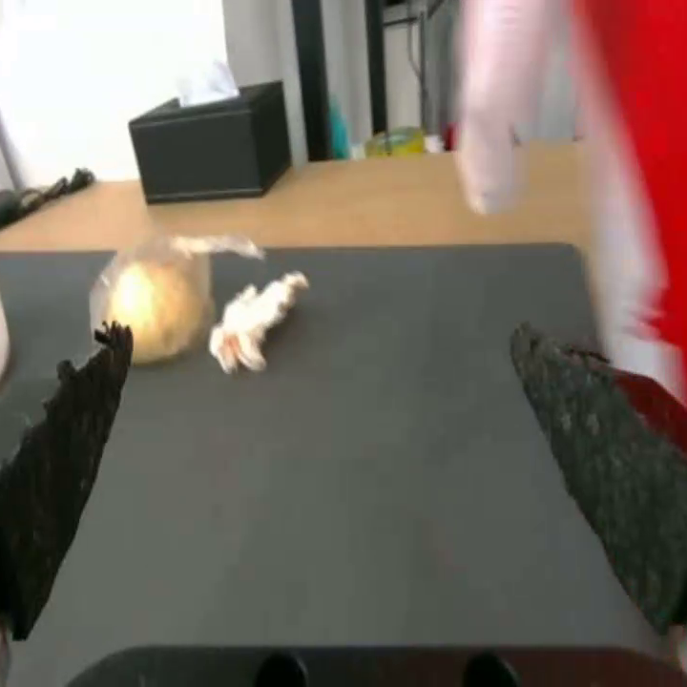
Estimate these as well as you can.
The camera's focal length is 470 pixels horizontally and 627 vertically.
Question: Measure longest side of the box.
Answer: 8.5 inches

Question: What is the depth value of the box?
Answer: 24.0 inches

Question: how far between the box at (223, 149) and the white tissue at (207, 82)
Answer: 3.0 inches

